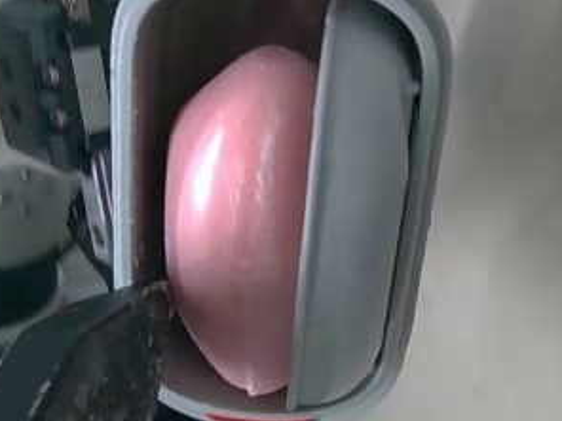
Question: Along the camera axes (x right, y down, z forward), how far is the grey lid from the camera in each direction? Give signed values in cm.
Answer: (-0.2, -0.2, 8.9)

Question: What is the position of the pink soap bar expressed in the camera frame? Axes: x right, y down, z forward. Answer in cm.
Answer: (-1.6, -0.1, 8.9)

